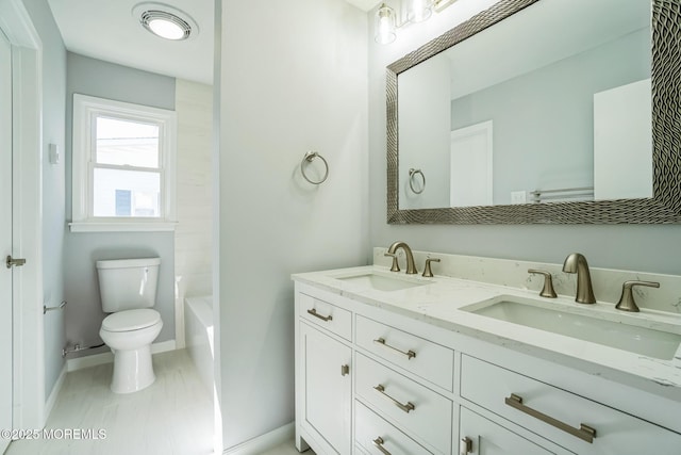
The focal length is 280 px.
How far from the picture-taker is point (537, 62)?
1.12 m

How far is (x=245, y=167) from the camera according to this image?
55.0 inches

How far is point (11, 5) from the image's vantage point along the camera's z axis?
48.7 inches

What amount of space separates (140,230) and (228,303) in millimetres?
1698

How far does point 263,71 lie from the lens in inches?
56.9

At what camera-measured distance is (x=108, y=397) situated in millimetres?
1904

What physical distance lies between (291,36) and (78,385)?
2782 millimetres

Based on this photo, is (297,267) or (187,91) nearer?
(297,267)

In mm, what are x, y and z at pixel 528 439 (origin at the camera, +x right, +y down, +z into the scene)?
(419, 473, 631)

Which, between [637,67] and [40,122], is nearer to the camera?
[637,67]

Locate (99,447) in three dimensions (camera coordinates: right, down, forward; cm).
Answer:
(-125, 114, 147)

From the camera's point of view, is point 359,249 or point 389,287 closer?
point 389,287

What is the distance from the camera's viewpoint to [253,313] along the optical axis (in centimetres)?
143

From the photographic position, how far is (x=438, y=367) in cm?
80

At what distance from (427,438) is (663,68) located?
4.26 ft

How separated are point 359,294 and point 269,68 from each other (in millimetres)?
1229

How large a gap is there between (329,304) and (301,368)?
1.40 feet

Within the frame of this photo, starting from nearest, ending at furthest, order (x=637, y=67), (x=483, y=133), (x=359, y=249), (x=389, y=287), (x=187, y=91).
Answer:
1. (x=637, y=67)
2. (x=483, y=133)
3. (x=389, y=287)
4. (x=359, y=249)
5. (x=187, y=91)

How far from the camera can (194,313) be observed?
2268 millimetres

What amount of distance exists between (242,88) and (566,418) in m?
1.64

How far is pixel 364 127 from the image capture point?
1863 millimetres

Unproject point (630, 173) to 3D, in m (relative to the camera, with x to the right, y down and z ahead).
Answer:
(0.93, -0.17, 0.91)

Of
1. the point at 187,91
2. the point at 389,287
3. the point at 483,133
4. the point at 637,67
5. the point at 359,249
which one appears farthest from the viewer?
the point at 187,91
